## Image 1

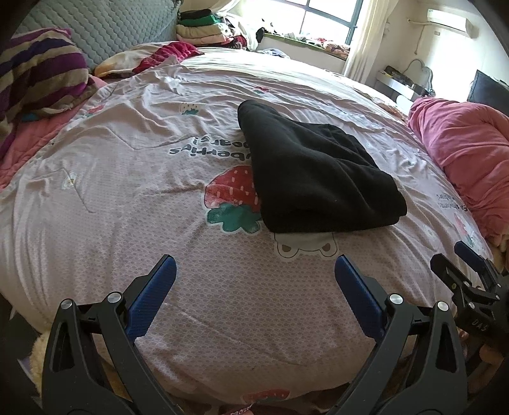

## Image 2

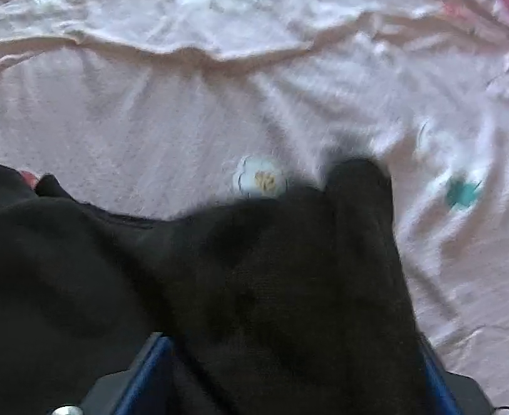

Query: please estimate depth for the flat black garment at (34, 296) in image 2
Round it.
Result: Along the camera's viewing axis, the flat black garment at (34, 296) in image 2 is 13 centimetres out.
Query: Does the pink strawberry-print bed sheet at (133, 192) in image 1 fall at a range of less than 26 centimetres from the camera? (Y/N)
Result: Y
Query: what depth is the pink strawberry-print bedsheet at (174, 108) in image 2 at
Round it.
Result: As far as I can tell, the pink strawberry-print bedsheet at (174, 108) in image 2 is 24 centimetres from the camera.
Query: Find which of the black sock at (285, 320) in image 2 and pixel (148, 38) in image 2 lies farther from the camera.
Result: Seen from the camera, of the black sock at (285, 320) in image 2 and pixel (148, 38) in image 2 the further one is pixel (148, 38) in image 2.
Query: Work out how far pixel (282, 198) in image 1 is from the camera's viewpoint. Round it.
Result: In camera coordinates, pixel (282, 198) in image 1 has a depth of 16 centimetres.
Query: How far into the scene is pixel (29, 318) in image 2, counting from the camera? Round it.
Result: The camera is separated from pixel (29, 318) in image 2 by 13 centimetres.
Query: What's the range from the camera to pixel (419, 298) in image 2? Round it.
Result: Measured from the camera, pixel (419, 298) in image 2 is 20 centimetres away.
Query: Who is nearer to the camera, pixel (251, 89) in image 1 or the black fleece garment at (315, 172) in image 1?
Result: Weighing pixel (251, 89) in image 1 against the black fleece garment at (315, 172) in image 1 for camera distance, the nearer is the black fleece garment at (315, 172) in image 1.
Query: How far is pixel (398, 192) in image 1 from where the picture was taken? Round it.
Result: In camera coordinates, pixel (398, 192) in image 1 has a depth of 19 centimetres.
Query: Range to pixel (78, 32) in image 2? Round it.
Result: The z-distance from the camera to pixel (78, 32) in image 2 is 26 centimetres.
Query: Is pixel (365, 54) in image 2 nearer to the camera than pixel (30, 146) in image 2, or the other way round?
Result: Between pixel (30, 146) in image 2 and pixel (365, 54) in image 2, the lens is nearest to pixel (30, 146) in image 2.
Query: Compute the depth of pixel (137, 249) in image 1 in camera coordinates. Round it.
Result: The range from the camera to pixel (137, 249) in image 1 is 15 centimetres.
